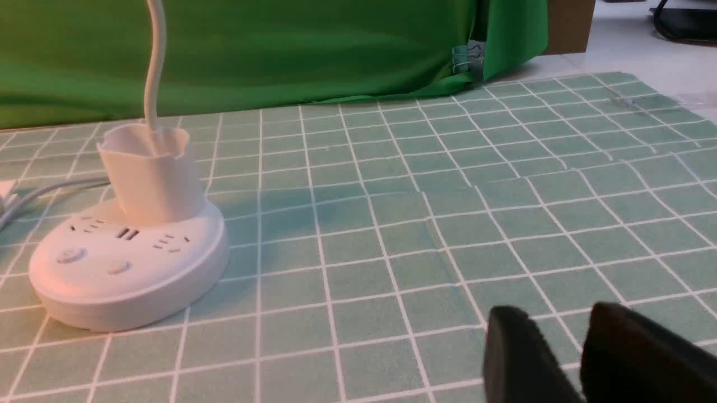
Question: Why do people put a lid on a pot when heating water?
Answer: A lid keeps the heat in, so the water boils faster.

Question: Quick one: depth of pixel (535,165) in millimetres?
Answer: The range from the camera to pixel (535,165) is 473 mm.

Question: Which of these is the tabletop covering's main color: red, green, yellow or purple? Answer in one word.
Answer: Green

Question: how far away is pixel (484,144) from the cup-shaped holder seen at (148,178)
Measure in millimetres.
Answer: The direct distance between the cup-shaped holder seen at (148,178) and pixel (484,144) works out to 318 mm.

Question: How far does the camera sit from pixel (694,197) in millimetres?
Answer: The camera is separated from pixel (694,197) by 420 mm.

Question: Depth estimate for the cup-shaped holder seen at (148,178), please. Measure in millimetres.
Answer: The estimated depth of the cup-shaped holder seen at (148,178) from the camera is 350 mm.

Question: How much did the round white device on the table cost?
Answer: Can't tell from the photo.

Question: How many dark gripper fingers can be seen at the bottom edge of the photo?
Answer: Two dark gripper fingers can be seen.

